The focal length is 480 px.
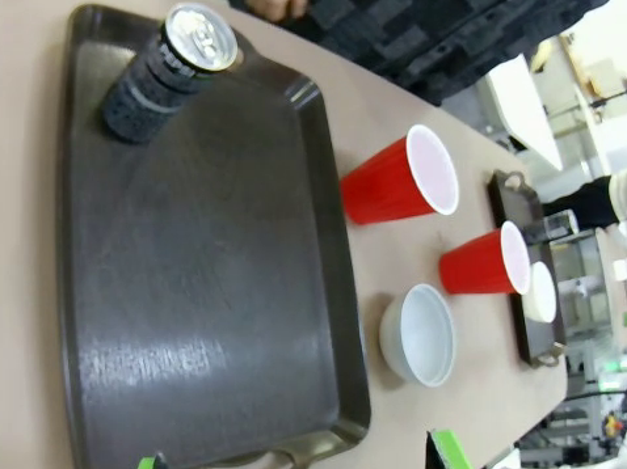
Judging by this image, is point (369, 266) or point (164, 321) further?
point (369, 266)

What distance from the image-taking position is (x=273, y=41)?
0.53m

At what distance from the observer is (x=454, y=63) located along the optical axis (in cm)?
68.7

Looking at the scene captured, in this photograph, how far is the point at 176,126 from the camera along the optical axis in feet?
1.31

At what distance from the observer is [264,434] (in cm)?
38.1

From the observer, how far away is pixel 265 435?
38.2cm

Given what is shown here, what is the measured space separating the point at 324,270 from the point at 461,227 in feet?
1.08

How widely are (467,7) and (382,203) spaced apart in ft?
1.09

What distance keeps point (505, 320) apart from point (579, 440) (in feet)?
6.91

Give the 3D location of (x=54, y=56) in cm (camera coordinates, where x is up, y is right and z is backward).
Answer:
(14.9, -20.4, -32.7)

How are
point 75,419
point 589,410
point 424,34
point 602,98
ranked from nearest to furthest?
point 75,419 < point 424,34 < point 589,410 < point 602,98

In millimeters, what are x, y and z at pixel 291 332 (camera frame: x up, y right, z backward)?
(-90, -19, -431)

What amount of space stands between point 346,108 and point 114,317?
395mm

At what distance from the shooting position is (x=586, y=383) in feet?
7.99

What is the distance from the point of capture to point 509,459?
1.03m

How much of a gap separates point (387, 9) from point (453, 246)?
1.140 feet

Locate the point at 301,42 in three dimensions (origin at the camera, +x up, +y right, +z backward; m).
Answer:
(0.243, -0.012, -0.570)

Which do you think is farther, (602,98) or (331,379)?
(602,98)

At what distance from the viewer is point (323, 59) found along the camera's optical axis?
0.59m

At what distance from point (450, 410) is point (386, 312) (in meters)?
0.20

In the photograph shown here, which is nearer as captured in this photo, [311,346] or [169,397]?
[169,397]

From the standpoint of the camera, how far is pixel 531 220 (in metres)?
0.91

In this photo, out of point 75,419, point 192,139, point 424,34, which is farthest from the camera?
point 424,34
